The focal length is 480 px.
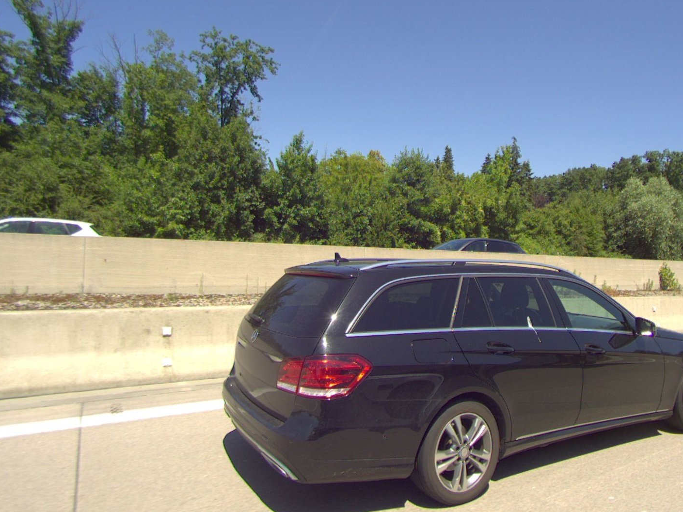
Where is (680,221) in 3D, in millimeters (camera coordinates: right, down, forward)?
(36465, -3623, 49241)

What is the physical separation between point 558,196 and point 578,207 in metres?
9.94

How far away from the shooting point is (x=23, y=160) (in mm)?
27956

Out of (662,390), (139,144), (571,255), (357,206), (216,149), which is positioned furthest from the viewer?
(139,144)

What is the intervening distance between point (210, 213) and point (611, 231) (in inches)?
1665

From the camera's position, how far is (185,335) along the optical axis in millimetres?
2267

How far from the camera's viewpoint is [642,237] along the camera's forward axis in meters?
49.1

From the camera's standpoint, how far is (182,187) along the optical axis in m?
29.7

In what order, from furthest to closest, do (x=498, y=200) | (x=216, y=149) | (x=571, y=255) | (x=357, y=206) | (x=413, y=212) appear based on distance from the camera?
(x=498, y=200), (x=413, y=212), (x=357, y=206), (x=216, y=149), (x=571, y=255)

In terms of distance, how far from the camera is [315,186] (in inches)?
1320

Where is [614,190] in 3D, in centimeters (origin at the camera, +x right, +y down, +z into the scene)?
(3493, -803, 5911)

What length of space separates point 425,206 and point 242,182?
13.8 metres

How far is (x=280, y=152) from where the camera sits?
31.1 meters

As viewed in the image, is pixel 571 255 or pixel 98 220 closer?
pixel 571 255

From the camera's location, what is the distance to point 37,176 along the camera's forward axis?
26264 millimetres

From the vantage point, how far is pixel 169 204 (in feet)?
91.9

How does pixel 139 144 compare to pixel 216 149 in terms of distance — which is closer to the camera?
pixel 216 149

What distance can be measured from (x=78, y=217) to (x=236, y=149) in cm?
1008

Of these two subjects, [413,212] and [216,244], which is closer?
[216,244]

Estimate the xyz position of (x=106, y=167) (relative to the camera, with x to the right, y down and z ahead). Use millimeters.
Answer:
(-15052, -5459, 31751)

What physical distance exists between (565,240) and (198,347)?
50.8 metres

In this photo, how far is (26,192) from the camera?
26.0 m

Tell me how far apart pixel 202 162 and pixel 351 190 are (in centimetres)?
1049
